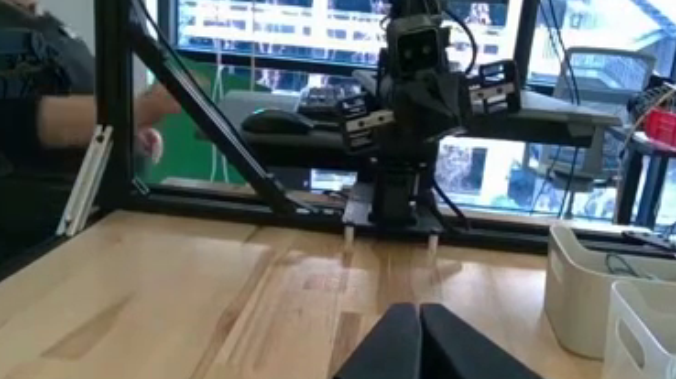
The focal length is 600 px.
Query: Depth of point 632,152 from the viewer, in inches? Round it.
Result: Roughly 100 in.
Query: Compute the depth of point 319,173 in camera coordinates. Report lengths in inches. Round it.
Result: Roughly 42 in.
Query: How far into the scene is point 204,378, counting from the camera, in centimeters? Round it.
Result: Roughly 43 cm.
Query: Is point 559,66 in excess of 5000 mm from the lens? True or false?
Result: False.
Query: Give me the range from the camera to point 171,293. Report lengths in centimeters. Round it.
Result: Roughly 56 cm.
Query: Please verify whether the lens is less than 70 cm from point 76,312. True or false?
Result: True.
